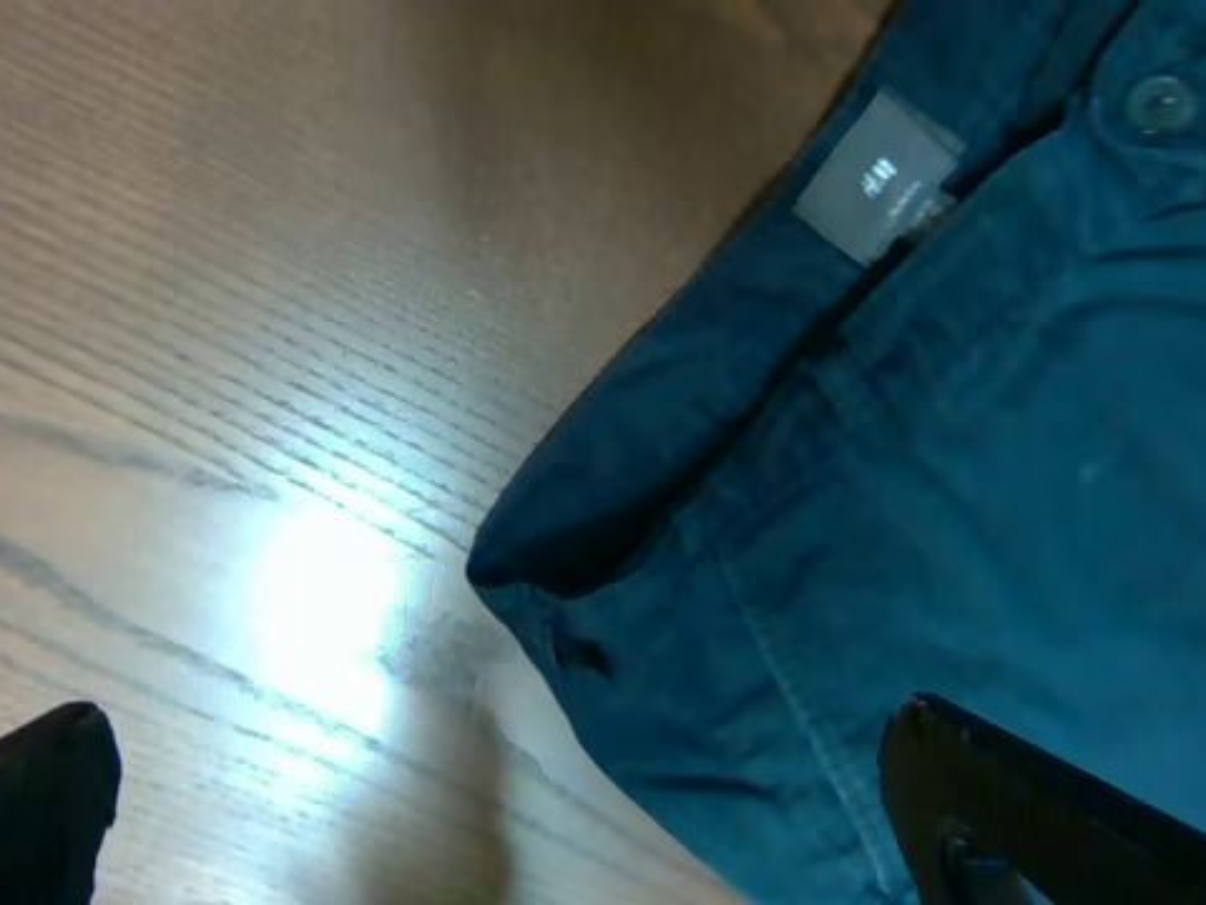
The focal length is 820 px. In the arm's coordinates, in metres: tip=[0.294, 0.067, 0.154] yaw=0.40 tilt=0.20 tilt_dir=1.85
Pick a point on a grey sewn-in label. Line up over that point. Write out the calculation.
Grey sewn-in label: at (873, 197)
Going straight down, the gripper lands at: (485, 429)
Offset right in the image: about 0.111 m
Offset up in the image: about 0.070 m
Image right, in the arm's axes = (cos(yaw), sin(yaw)) = (cos(0.40), sin(0.40)) = (0.921, 0.389)
Image up, in the arm's axes = (-sin(yaw), cos(yaw)) = (-0.389, 0.921)
Move = offset right * image right + offset up * image up = 0.111 * (0.921, 0.389) + 0.070 * (-0.389, 0.921) = (0.075, 0.108) m
Target = tip + move = (0.294, 0.067) + (0.075, 0.108) = (0.369, 0.175) m
Distance to move = sqrt(0.075^2 + 0.108^2) = 0.131 m
Lined up before the move (within 0.02 m)? 0.131 >= 0.02, so no
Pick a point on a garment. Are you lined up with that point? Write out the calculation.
Garment: at (915, 476)
Going straight down, the gripper lands at: (485, 429)
Offset right in the image: about 0.135 m
Offset up in the image: about -0.014 m
Image right, in the arm's axes = (cos(yaw), sin(yaw)) = (cos(0.40), sin(0.40)) = (0.921, 0.389)
Image up, in the arm's axes = (-sin(yaw), cos(yaw)) = (-0.389, 0.921)
Move = offset right * image right + offset up * image up = 0.135 * (0.921, 0.389) + (-0.014) * (-0.389, 0.921) = (0.130, 0.040) m
Target = tip + move = (0.294, 0.067) + (0.130, 0.040) = (0.424, 0.107) m
Distance to move = sqrt(0.130^2 + 0.040^2) = 0.136 m
Lined up (within 0.02 m)? 0.136 >= 0.02, so no
